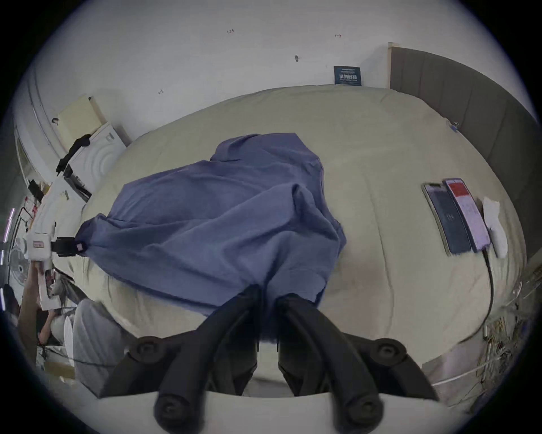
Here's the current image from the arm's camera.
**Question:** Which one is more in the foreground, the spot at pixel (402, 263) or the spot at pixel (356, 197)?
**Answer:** The spot at pixel (402, 263)

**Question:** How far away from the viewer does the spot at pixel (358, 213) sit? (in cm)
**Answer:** 20.5 centimeters

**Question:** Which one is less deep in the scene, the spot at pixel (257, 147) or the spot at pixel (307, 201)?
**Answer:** The spot at pixel (307, 201)

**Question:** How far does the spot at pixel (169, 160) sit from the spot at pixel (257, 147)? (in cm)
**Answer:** 31.8 centimeters

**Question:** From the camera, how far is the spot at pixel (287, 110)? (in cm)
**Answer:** 44.2 centimeters

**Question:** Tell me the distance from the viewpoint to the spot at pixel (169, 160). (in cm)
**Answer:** 42.1 centimeters

